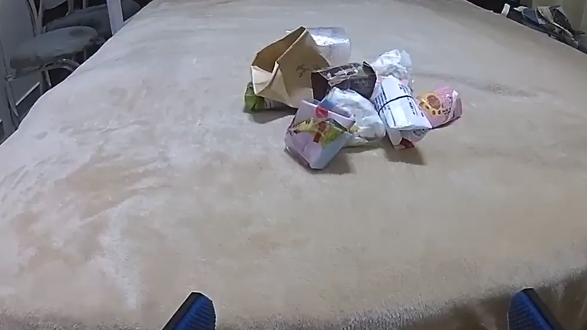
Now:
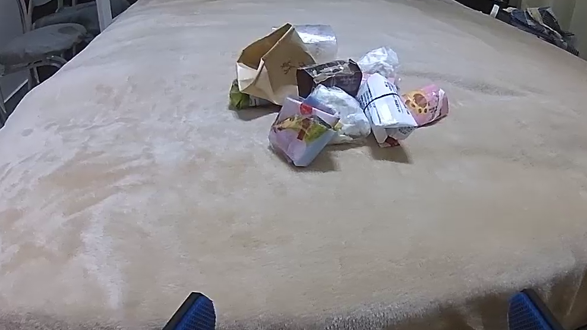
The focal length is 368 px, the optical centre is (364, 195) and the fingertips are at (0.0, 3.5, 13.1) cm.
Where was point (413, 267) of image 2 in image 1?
[428, 269]
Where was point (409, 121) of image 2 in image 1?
[423, 122]
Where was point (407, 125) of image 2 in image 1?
[421, 127]
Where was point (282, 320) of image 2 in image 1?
[300, 321]
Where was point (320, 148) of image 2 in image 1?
[336, 150]
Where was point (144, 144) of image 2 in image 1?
[159, 147]
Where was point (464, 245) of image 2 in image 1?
[478, 247]
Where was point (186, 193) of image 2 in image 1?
[203, 196]
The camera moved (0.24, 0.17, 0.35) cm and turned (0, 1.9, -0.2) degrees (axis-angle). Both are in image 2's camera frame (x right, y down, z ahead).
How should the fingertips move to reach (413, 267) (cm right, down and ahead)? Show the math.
Same point in image 1: (428, 269)
Lens distortion: small
Without the rotation = (428, 269) rotated by (0, -1.9, 0.2) degrees = (415, 269)
Shift in x = 415 − 413 = 2 px, too small to triangulate
Depth by eye ≈ 23.6 cm
Right of the camera = (x − centre x) × depth ÷ focal length = (413 − 364) × 23.6 ÷ 368 = 3.1 cm
Down from the camera = (y − centre y) × depth ÷ focal length = (267 − 195) × 23.6 ÷ 368 = 4.6 cm
Offset = (right, down, depth) − fingertips = (3.1, 4.6, 23.6) − (0.0, 3.5, 13.1) = (3.1, 1.1, 10.5) cm
Between the fingers? no
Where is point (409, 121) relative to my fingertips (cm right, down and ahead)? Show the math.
Same point in image 1: (423, 122)
Lens distortion: small
Without the rotation = (423, 122) rotated by (0, -1.9, 0.2) degrees = (411, 123)
Shift in x = 411 − 409 = 2 px, too small to triangulate
Depth by eye ≈ 31.0 cm
Right of the camera ≈ 3.8 cm
Down from the camera ≈ -6.4 cm
Offset = (right, down, depth) − fingertips = (3.8, -6.4, 31.0) − (0.0, 3.5, 13.1) = (3.8, -9.9, 17.9) cm
Between the fingers? no
